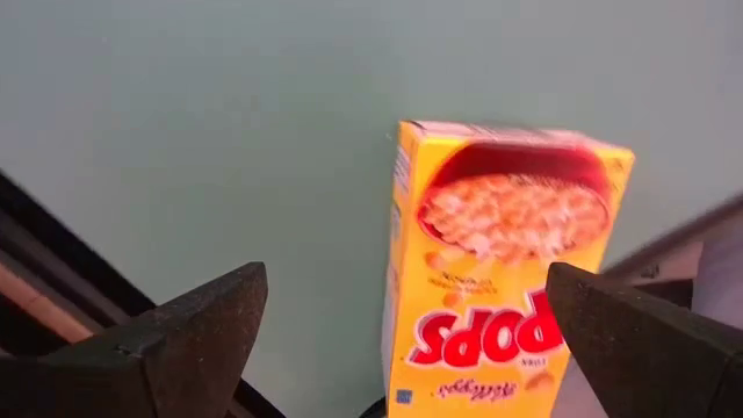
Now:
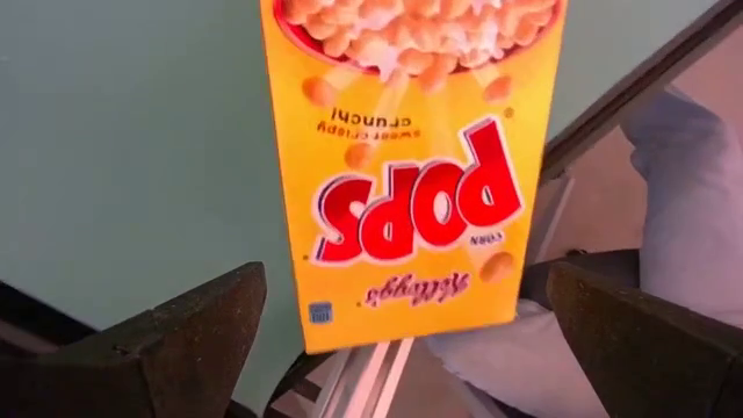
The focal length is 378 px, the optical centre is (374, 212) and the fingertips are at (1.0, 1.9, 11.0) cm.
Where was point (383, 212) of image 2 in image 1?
[462, 336]
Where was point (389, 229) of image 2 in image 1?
[464, 347]
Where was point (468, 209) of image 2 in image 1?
[523, 341]
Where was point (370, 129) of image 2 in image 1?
[463, 285]
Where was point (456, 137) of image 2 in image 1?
[522, 295]
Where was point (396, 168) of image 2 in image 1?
[476, 310]
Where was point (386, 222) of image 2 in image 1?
[462, 343]
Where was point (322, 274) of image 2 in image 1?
[410, 371]
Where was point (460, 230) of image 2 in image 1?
[515, 354]
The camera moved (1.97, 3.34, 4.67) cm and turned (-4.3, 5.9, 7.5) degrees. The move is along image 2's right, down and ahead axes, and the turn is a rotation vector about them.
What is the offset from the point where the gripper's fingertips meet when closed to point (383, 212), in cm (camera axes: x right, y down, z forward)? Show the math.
Match in image 1: (462, 336)
Lens distortion: small
With the camera's turn undone = (462, 336) rotated by (4.3, -5.9, -7.5) degrees = (433, 294)
Shift in y = 294 - 212 = 82 px
Pixels from centre = 294 - 212 = 82 px
Depth = (focal length · move down - pixels from centre · move ahead) / shift = (378 · 3.34 - 82 · 4.67) / 82 = (1262.52 - 382.94) / 82 = 879.58 / 82 = 10.7 cm
Right of the camera = (x - centre x) · depth / focal length = (383 - 374) · 10.7 / 378 = 0.3 cm
Down from the camera = (y - centre y) · depth / focal length = (212 - 212) · 10.7 / 378 = 0.0 cm
Offset = (right, down, depth) - fingertips = (0.3, 0.0, 10.7) - (1.0, 1.9, 11.0) = (-0.7, -1.9, -0.3) cm
Would closing now pinch that exact spot? no
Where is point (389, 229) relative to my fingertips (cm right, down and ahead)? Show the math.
Match in image 1: (464, 347)
Lens distortion: small
With the camera's turn undone = (464, 347) rotated by (4.3, -5.9, -7.5) degrees = (436, 304)
Shift in y = 304 - 229 = 75 px
Pixels from centre = 304 - 212 = 92 px
Depth = (focal length · move down - pixels from centre · move ahead) / shift = (378 · 3.34 - 92 · 4.67) / 75 = (1262.52 - 429.64) / 75 = 832.88 / 75 = 11.1 cm
Right of the camera = (x - centre x) · depth / focal length = (389 - 374) · 11.1 / 378 = 0.4 cm
Down from the camera = (y - centre y) · depth / focal length = (229 - 212) · 11.1 / 378 = 0.5 cm
Offset = (right, down, depth) - fingertips = (0.4, 0.5, 11.1) - (1.0, 1.9, 11.0) = (-0.6, -1.4, 0.1) cm
Would closing now pinch that exact spot? maybe
